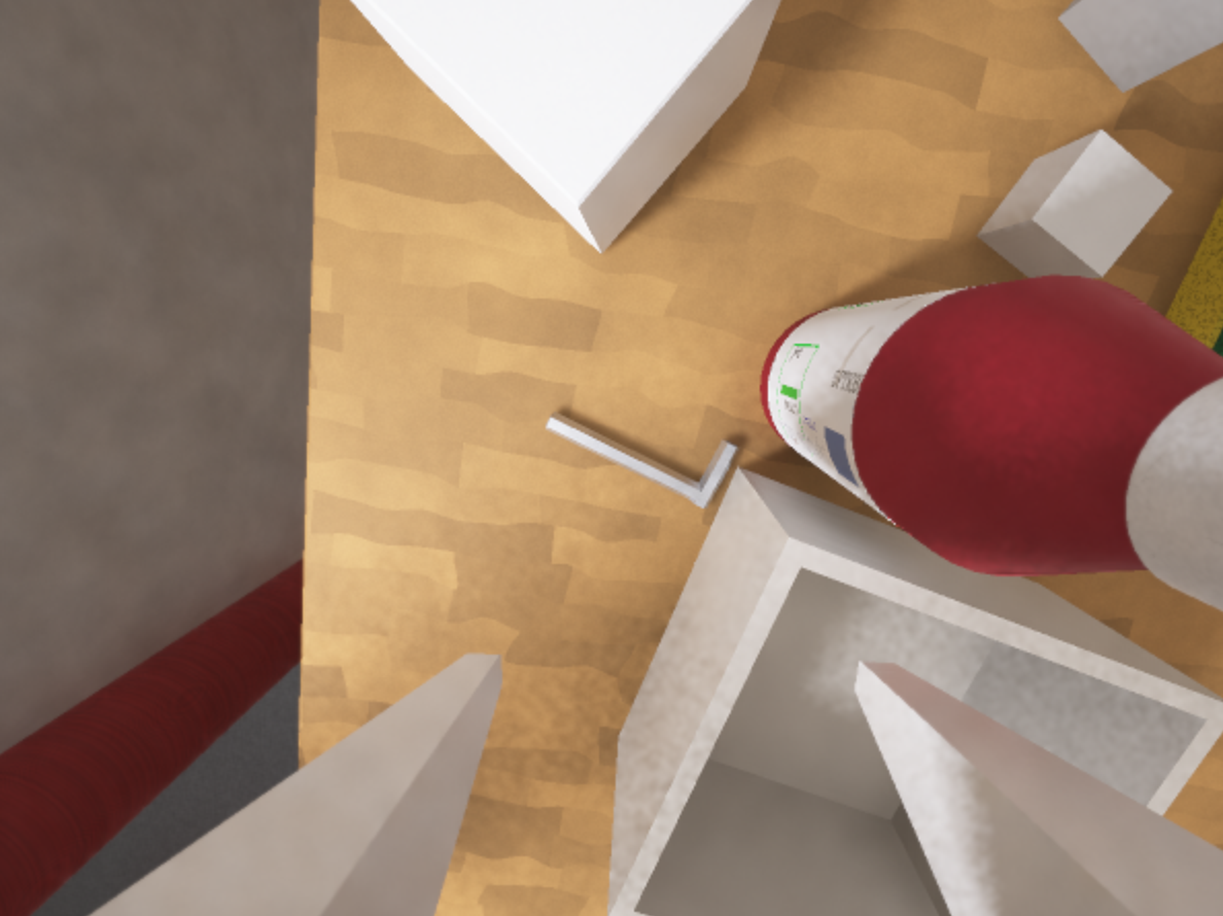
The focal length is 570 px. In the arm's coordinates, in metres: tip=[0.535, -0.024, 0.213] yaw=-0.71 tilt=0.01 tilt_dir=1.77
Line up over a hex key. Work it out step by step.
Hex key: at (645, 464)
Going straight down, the gripper lands at: (661, 501)
Gap right in the image ≈ -0.007 m
Gap up in the image ≈ 0.017 m
Image right, in the arm's axes = (cos(yaw), sin(yaw)) = (cos(-0.71), sin(-0.71)) = (0.758, -0.652)
Image up, in the arm's axes = (-sin(yaw), cos(yaw)) = (0.652, 0.758)
Move = gap right × image right + gap up × image up = -0.007 × (0.758, -0.652) + 0.017 × (0.652, 0.758) = (0.006, 0.017) m
Target = tip + move = (0.535, -0.024) + (0.006, 0.017) = (0.541, -0.007) m
Distance to move = √(0.006² + 0.017²) = 0.018 m
Lined up before moving (within 0.02 m)? 0.018 < 0.02, so yes
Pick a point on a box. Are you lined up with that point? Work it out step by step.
Box: at (579, 73)
Going straight down, the gripper lands at: (661, 501)
Gap right in the image ≈ -0.025 m
Gap up in the image ≈ 0.125 m
Image right, in the arm's axes = (cos(yaw), sin(yaw)) = (cos(-0.71), sin(-0.71)) = (0.758, -0.652)
Image up, in the arm's axes = (-sin(yaw), cos(yaw)) = (0.652, 0.758)
Move = gap right × image right + gap up × image up = -0.025 × (0.758, -0.652) + 0.125 × (0.652, 0.758) = (0.063, 0.111) m
Target = tip + move = (0.535, -0.024) + (0.063, 0.111) = (0.598, 0.087) m
Distance to move = √(0.063² + 0.111²) = 0.128 m
Lined up (within 0.02 m)? 0.128 ≥ 0.02, so no
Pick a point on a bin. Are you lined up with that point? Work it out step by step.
Bin: at (804, 750)
Going straight down, the gripper lands at: (661, 501)
Gap right in the image ≈ 0.070 m
Gap up in the image ≈ -0.117 m
Image right, in the arm's axes = (cos(yaw), sin(yaw)) = (cos(-0.71), sin(-0.71)) = (0.758, -0.652)
Image up, in the arm's axes = (-sin(yaw), cos(yaw)) = (0.652, 0.758)
Move = gap right × image right + gap up × image up = 0.070 × (0.758, -0.652) + (-0.117) × (0.652, 0.758) = (-0.023, -0.134) m
Target = tip + move = (0.535, -0.024) + (-0.023, -0.134) = (0.512, -0.158) m
Distance to move = √((-0.023)² + (-0.134)²) = 0.136 m
Lined up (within 0.02 m)? 0.136 ≥ 0.02, so no
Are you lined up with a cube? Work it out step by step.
Cube: at (1075, 210)
Going straight down, the gripper lands at: (661, 501)
Gap right in the image ≈ 0.129 m
Gap up in the image ≈ 0.109 m
Image right, in the arm's axes = (cos(yaw), sin(yaw)) = (cos(-0.71), sin(-0.71)) = (0.758, -0.652)
Image up, in the arm's axes = (-sin(yaw), cos(yaw)) = (0.652, 0.758)
Move = gap right × image right + gap up × image up = 0.129 × (0.758, -0.652) + 0.109 × (0.652, 0.758) = (0.169, -0.001) m
Target = tip + move = (0.535, -0.024) + (0.169, -0.001) = (0.704, -0.025) m
Distance to move = √(0.169² + (-0.001)²) = 0.169 m
Lined up (within 0.02 m)? 0.169 ≥ 0.02, so no
